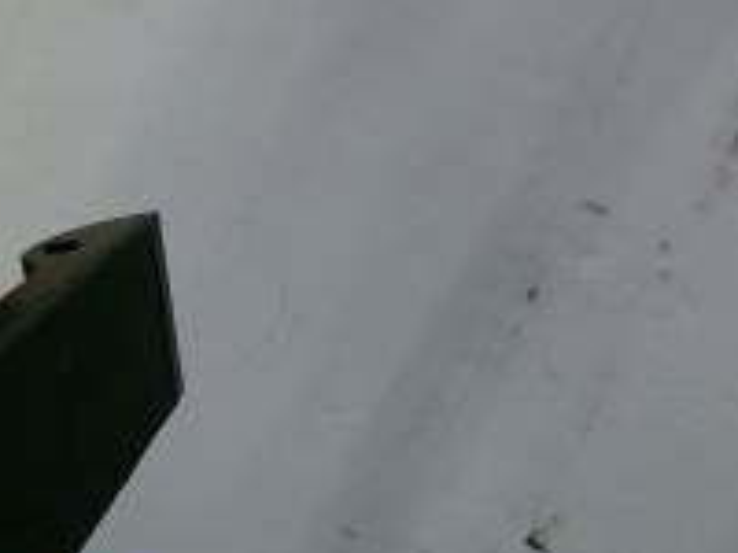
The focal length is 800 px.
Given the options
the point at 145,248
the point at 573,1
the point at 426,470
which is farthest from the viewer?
the point at 426,470

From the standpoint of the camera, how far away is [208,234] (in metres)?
0.258

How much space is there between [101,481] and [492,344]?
6.60 inches

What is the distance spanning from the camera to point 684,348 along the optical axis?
0.229m

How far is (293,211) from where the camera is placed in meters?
0.252

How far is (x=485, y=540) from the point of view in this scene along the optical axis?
24.7 cm

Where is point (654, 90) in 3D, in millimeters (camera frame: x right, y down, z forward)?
(84, -55, 225)

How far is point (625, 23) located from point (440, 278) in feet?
0.308

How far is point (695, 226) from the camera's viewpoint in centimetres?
22.6

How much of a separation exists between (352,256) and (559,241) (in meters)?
0.063

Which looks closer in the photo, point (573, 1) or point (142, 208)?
point (573, 1)

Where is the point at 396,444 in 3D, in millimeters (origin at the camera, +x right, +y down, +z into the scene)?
(9, 51, 251)

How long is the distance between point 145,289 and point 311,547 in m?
0.183

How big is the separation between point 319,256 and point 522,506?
0.323ft

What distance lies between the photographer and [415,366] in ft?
0.812

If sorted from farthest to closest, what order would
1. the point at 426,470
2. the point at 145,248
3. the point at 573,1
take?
the point at 426,470
the point at 573,1
the point at 145,248

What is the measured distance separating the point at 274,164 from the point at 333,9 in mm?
51

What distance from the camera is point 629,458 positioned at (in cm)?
23.6

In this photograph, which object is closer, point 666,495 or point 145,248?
point 145,248

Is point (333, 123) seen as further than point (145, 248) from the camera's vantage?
Yes

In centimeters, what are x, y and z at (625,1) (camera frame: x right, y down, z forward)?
(7.6, -8.1, 22.4)

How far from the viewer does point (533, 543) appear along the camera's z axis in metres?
0.244

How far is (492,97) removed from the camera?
23.5 cm
